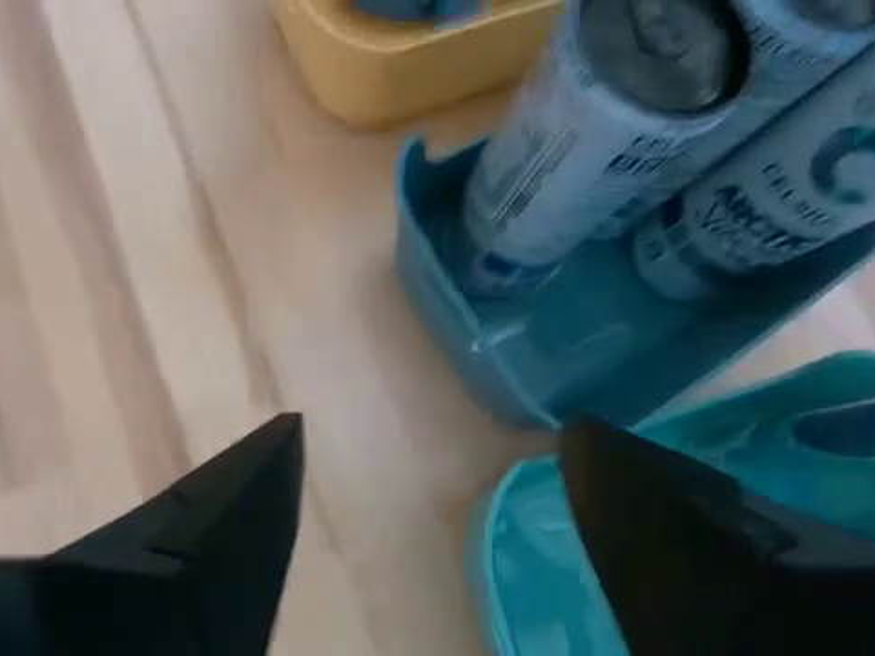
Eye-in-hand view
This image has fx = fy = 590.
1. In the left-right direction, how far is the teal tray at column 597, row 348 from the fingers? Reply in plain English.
Roughly 4.1 in to the right.
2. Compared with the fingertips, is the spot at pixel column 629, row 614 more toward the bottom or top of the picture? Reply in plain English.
The spot at pixel column 629, row 614 is nearer the bottom of the picture than the fingertips.
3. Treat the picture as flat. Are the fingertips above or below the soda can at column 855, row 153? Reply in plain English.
In the picture, the fingertips are below the soda can at column 855, row 153.
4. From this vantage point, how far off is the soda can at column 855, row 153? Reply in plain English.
About 7.7 in from the camera.
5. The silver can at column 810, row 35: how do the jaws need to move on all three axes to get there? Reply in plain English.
That's 5.0 in to the right, 3.1 in up and 4.4 in forward.
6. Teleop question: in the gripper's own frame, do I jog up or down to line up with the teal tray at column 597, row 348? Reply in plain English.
For pointing at the teal tray at column 597, row 348, the required vertical shift in the gripper frame is down.
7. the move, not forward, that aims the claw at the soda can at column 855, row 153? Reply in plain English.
You'd go 5.9 in to the right and 1.7 in up.
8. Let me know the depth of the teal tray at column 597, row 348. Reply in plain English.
12.1 in or so.
